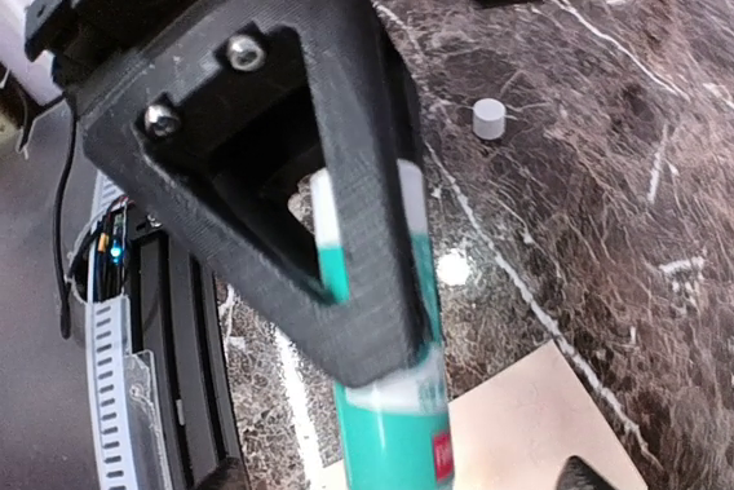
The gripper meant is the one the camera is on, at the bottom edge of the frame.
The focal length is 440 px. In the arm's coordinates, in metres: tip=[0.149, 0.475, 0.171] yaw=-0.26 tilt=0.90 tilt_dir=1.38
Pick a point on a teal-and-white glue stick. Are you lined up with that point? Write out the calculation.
Teal-and-white glue stick: pixel (394, 427)
Going straight down, the gripper lands at: (403, 484)
Gap right in the image ≈ 0.001 m
Gap up in the image ≈ 0.012 m
Image right, in the arm's axes = (cos(yaw), sin(yaw)) = (cos(-0.26), sin(-0.26)) = (0.966, -0.257)
Image up, in the arm's axes = (-sin(yaw), cos(yaw)) = (0.257, 0.966)
Move = gap right · image right + gap up · image up = 0.001 · (0.966, -0.257) + 0.012 · (0.257, 0.966) = (0.004, 0.011) m
New position = tip + move = (0.149, 0.475) + (0.004, 0.011) = (0.153, 0.486) m
Length of the move = √(0.004² + 0.011²) = 0.012 m
Lined up (within 0.02 m)? 0.012 < 0.02, so yes
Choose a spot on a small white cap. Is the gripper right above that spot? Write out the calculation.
Small white cap: pixel (489, 113)
Going straight down, the gripper lands at: (403, 484)
Gap right in the image ≈ 0.051 m
Gap up in the image ≈ 0.237 m
Image right, in the arm's axes = (cos(yaw), sin(yaw)) = (cos(-0.26), sin(-0.26)) = (0.966, -0.257)
Image up, in the arm's axes = (-sin(yaw), cos(yaw)) = (0.257, 0.966)
Move = gap right · image right + gap up · image up = 0.051 · (0.966, -0.257) + 0.237 · (0.257, 0.966) = (0.110, 0.216) m
New position = tip + move = (0.149, 0.475) + (0.110, 0.216) = (0.259, 0.691) m
Length of the move = √(0.110² + 0.216²) = 0.242 m
Lined up (within 0.02 m)? 0.242 ≥ 0.02, so no
